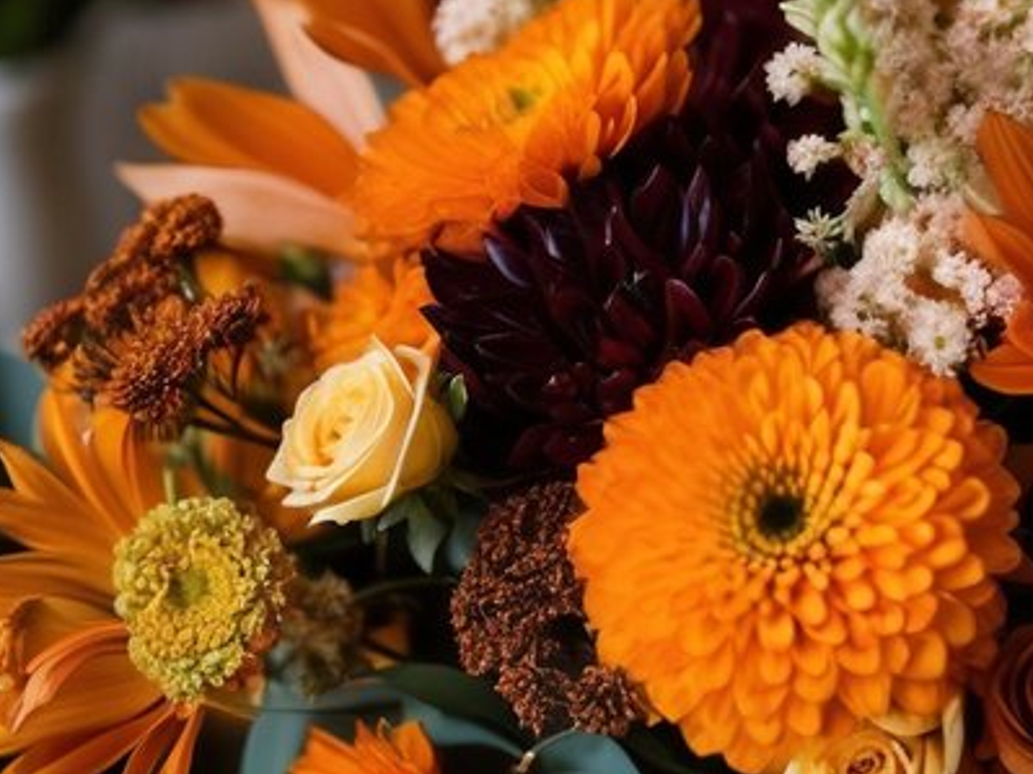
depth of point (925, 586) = 84.2 cm
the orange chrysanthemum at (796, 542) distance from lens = 85.0 cm
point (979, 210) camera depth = 87.9 cm
